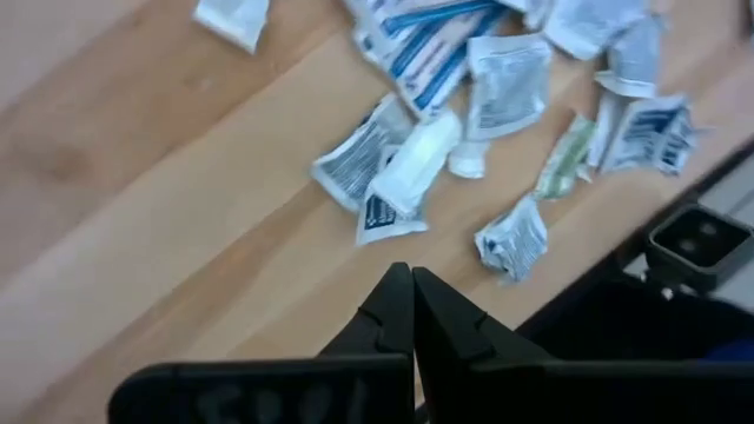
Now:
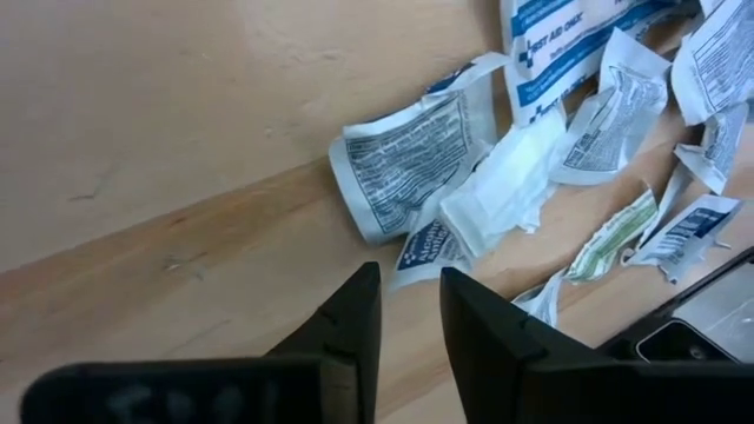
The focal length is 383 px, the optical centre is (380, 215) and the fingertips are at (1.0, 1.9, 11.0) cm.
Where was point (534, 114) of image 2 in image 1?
[431, 112]
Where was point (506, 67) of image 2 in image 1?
[400, 94]
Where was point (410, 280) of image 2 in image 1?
[380, 236]
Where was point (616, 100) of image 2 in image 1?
[491, 79]
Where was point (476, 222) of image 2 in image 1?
[400, 191]
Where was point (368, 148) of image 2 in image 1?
[335, 165]
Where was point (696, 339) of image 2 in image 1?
[709, 219]
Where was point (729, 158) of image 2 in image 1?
[649, 67]
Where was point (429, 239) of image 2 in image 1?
[383, 209]
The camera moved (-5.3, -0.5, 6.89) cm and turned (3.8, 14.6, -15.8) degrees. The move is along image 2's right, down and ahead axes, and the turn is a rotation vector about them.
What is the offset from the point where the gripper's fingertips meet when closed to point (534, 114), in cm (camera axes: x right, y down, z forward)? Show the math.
In image 1: (431, 112)
Lens distortion: small
Corrected for the turn = (431, 112) rotated by (-3.8, -14.6, 15.8) degrees = (356, 143)
Disparity in x = 356 - 534 = -178 px
Pixels from centre = 356 - 380 = -24 px
Depth = (focal length · move right - pixels from centre · move ahead) / disparity = (383 · (-5.3) - (-24) · 6.89) / (-178) = (-2029.9 - (-165.36)) / (-178) = -1864.54 / (-178) = 10.5 cm
Right of the camera = (x - centre x) · depth / focal length = (534 - 380) · 10.5 / 383 = 4.2 cm
Down from the camera = (y - centre y) · depth / focal length = (114 - 215) · 10.5 / 383 = -2.8 cm
Offset = (right, down, depth) - fingertips = (4.2, -2.8, 10.5) - (1.0, 1.9, 11.0) = (3.2, -4.7, -0.5) cm
Would closing now pinch that exact spot? no
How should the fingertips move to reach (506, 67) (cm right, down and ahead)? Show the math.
In image 1: (400, 94)
Lens distortion: small
Corrected for the turn = (400, 94) rotated by (-3.8, -14.6, 15.8) degrees = (332, 117)
Disparity in x = 332 - 506 = -174 px
Pixels from centre = 332 - 380 = -48 px
Depth = (focal length · move right - pixels from centre · move ahead) / disparity = (383 · (-5.3) - (-48) · 6.89) / (-174) = (-2029.9 - (-330.72)) / (-174) = -1699.18 / (-174) = 9.8 cm
Right of the camera = (x - centre x) · depth / focal length = (506 - 380) · 9.8 / 383 = 3.2 cm
Down from the camera = (y - centre y) · depth / focal length = (67 - 215) · 9.8 / 383 = -3.8 cm
Offset = (right, down, depth) - fingertips = (3.2, -3.8, 9.8) - (1.0, 1.9, 11.0) = (2.2, -5.7, -1.2) cm
Would closing now pinch that exact spot? no
